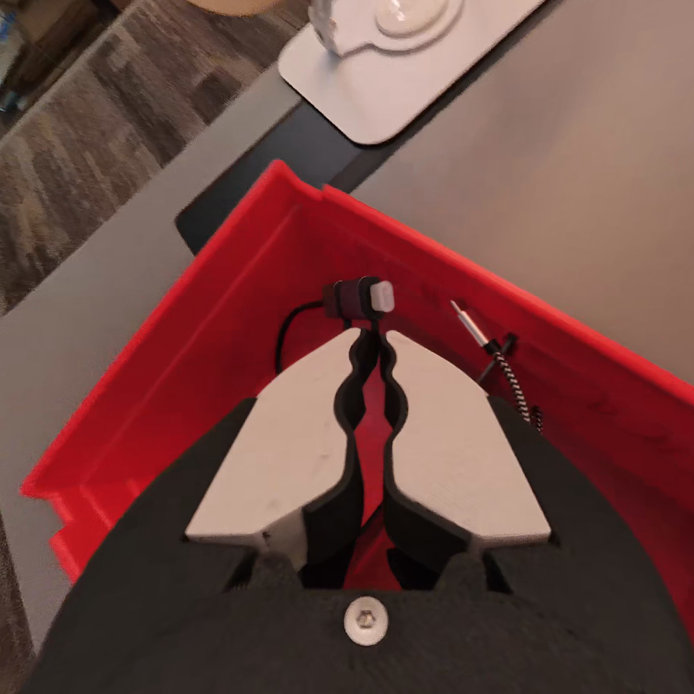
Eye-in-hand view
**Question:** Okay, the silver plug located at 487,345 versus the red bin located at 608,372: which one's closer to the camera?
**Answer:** The nearer one is the red bin.

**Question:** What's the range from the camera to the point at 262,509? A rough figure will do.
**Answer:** Close to 7 centimeters.

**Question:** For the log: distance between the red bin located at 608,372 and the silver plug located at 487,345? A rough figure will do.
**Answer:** My estimate is 4 centimeters.

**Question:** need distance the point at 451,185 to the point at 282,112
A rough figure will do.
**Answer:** ~19 centimeters

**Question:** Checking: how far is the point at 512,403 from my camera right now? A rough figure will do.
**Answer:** Close to 22 centimeters.

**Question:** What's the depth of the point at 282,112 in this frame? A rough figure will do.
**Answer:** Around 36 centimeters.

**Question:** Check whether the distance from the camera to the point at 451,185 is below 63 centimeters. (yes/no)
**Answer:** yes

